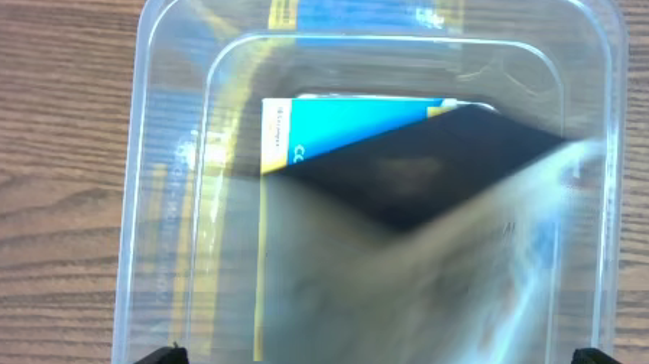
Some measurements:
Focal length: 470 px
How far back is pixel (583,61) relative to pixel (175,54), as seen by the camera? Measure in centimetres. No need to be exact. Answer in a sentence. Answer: Pixel (583,61) is farther by 5 cm.
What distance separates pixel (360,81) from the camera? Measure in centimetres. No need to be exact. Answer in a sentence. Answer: Its depth is about 22 cm.
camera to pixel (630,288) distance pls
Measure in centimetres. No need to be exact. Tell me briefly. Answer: Approximately 19 cm.
